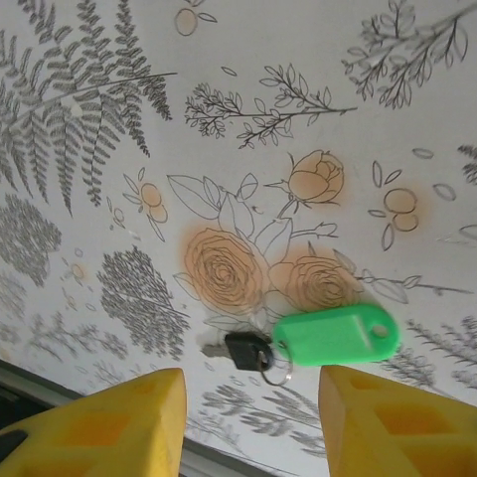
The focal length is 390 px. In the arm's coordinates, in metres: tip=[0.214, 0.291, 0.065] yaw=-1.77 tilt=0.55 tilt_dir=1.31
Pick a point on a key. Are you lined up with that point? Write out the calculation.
Key: pixel (335, 335)
Going straight down, the gripper lands at: (331, 288)
Error right in the image: about 0.004 m
Error up in the image: about -0.016 m
Image right, in the arm's axes = (cos(yaw), sin(yaw)) = (cos(-1.77), sin(-1.77)) = (-0.198, -0.980)
Image up, in the arm's axes = (-sin(yaw), cos(yaw)) = (0.980, -0.198)
Move = error right * image right + error up * image up = 0.004 * (-0.198, -0.980) + (-0.016) * (0.980, -0.198) = (-0.016, -0.001) m
Goal = tip + move = (0.214, 0.291) + (-0.016, -0.001) = (0.198, 0.290) m
Length of the move = sqrt((-0.016)^2 + (-0.001)^2) = 0.016 m
Lined up (within 0.02 m)? 0.016 < 0.02, so yes
